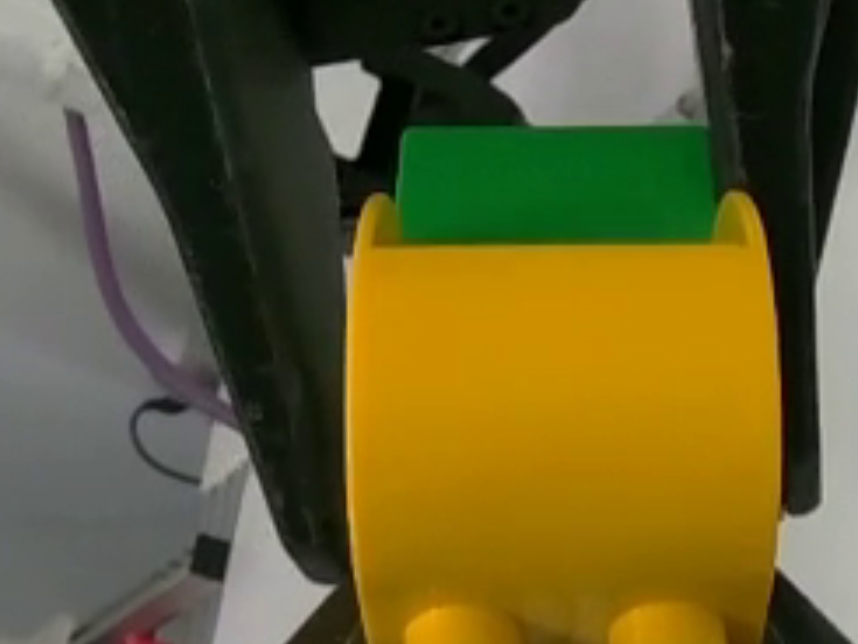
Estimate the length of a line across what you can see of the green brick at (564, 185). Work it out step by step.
Physical size: about 2.9 cm
Edges: (400, 185), (712, 185)
Size in pixels = 712 - 400 = 312 px
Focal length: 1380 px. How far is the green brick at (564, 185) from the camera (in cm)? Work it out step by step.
Depth = focal length * physical size / size in pixels = 1380 * 2.9 / 312 = 12.8 cm
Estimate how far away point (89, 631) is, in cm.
108.2
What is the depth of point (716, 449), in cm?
10.5
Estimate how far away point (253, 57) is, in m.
0.148
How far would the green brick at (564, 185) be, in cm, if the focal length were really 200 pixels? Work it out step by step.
Depth = focal length * physical size / size in pixels = 200 * 2.9 / 312 = 1.9 cm
